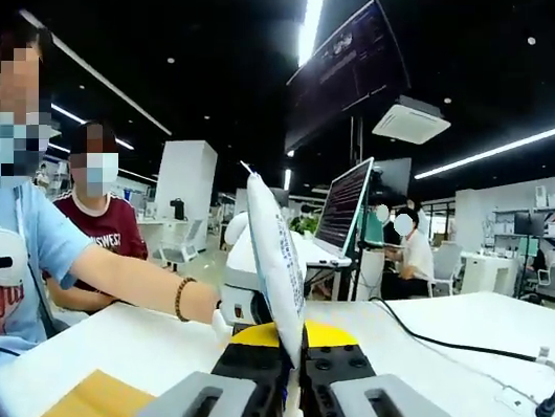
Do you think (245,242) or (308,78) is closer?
(245,242)

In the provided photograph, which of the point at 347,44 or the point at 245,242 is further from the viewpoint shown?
the point at 347,44

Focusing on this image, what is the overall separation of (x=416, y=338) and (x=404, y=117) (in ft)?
9.46

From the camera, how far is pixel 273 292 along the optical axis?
0.247ft

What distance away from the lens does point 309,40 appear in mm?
1511

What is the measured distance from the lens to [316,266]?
0.44 meters

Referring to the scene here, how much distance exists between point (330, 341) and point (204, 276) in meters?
3.22

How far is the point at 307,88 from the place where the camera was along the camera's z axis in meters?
0.71

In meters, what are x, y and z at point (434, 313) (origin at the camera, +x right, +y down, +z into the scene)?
(0.382, 0.256, 0.396)

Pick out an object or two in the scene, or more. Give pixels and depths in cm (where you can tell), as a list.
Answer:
- bracelet [178, 298]
- tilted screen [342, 218]: 51.7 cm
- tube [274, 264]: 7.6 cm
- black cable [456, 344]

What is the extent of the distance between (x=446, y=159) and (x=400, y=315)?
4.49 metres

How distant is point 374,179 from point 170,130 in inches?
163.26

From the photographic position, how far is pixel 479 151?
8.834ft

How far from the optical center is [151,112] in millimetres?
3335

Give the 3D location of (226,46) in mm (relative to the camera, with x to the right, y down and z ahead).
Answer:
(-618, -1854, 1983)

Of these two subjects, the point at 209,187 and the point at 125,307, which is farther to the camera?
the point at 209,187

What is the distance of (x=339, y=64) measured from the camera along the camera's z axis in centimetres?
53.1

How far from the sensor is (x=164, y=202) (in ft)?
13.53
